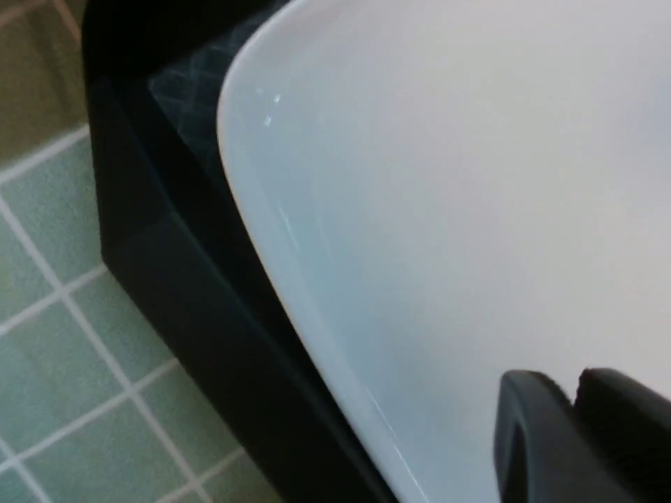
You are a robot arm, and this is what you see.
Operator: Are the camera and the point at x=290, y=455 separated by more than 10 cm? Yes or no?
Robot: Yes.
Operator: Is the point at x=622, y=471 more remote from the camera than the point at x=20, y=223? Yes or no?
Robot: No.
Operator: Can you tell me which is farther away, the point at x=217, y=349 or the point at x=571, y=279?
Robot: The point at x=571, y=279.
Operator: Report the point-to-point distance between the point at x=424, y=90 and the point at x=217, y=349.
Robot: Roughly 10.8 cm.
Operator: Please report the distance between the lens and the point at x=424, y=90.
Robot: Roughly 21.1 cm.
Operator: What distance separates the point at x=423, y=221 from the camera?
Robot: Roughly 21.7 cm.
